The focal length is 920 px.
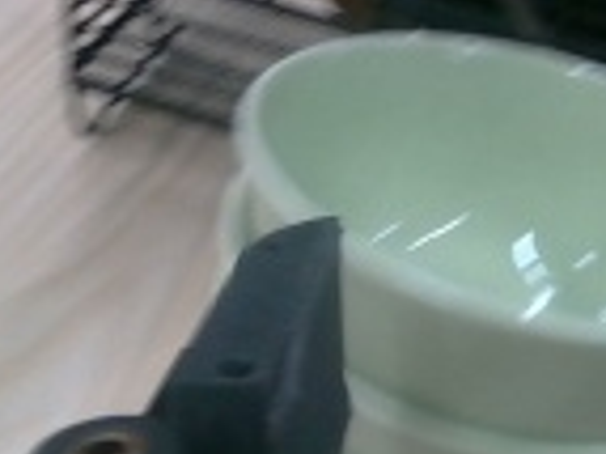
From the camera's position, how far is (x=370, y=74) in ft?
0.757

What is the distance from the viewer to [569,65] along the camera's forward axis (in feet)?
0.773

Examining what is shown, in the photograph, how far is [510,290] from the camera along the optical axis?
0.246 metres

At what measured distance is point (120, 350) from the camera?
279 mm

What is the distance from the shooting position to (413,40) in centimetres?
23.5

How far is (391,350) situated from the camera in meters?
0.161

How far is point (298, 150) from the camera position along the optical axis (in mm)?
219

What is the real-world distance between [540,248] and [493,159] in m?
0.028

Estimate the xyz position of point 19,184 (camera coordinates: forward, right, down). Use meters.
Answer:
(0.323, -0.093, -0.014)

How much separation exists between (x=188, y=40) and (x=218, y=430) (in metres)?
0.331

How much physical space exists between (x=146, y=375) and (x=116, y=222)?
0.063 m

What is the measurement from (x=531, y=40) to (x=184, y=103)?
0.141 metres

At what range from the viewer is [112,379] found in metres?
0.271

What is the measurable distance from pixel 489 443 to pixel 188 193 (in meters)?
0.188

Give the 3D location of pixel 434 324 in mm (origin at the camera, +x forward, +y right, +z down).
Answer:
(151, 22, 16)

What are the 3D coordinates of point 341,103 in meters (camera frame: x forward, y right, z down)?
(0.228, 0.010, -0.030)

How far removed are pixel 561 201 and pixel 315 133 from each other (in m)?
0.071

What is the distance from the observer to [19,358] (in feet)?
0.895
